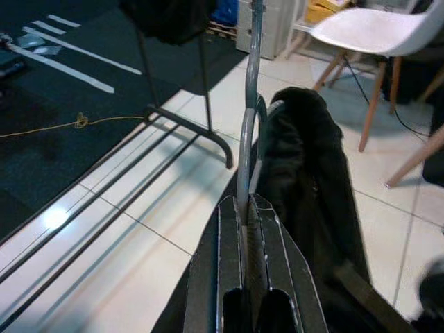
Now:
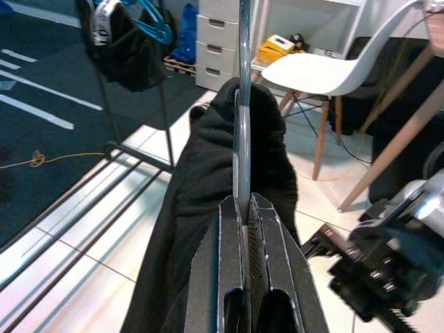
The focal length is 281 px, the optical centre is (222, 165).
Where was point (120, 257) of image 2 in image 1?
[157, 218]
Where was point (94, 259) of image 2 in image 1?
[132, 217]
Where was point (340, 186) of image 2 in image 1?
[390, 160]
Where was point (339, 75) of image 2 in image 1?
[400, 33]
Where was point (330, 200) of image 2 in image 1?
[377, 174]
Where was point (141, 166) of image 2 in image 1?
[177, 131]
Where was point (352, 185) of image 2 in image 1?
[403, 159]
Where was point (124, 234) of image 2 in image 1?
[161, 197]
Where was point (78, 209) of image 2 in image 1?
[117, 170]
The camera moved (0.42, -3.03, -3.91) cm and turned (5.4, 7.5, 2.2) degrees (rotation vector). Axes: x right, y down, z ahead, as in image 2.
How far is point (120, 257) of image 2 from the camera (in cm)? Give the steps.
In image 1: (157, 218)
Lens distortion: small
Corrected for the turn = (157, 218) rotated by (-5.4, -7.5, -2.2) degrees = (117, 252)
Parallax in y = 252 − 257 = -5 px, too small to triangulate
Depth ≈ 100.6 cm
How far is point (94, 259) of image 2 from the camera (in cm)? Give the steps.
In image 1: (132, 217)
Lens distortion: small
Corrected for the turn = (132, 217) rotated by (-5.4, -7.5, -2.2) degrees = (89, 253)
Parallax in y = 253 − 259 = -6 px, too small to triangulate
Depth ≈ 99.0 cm
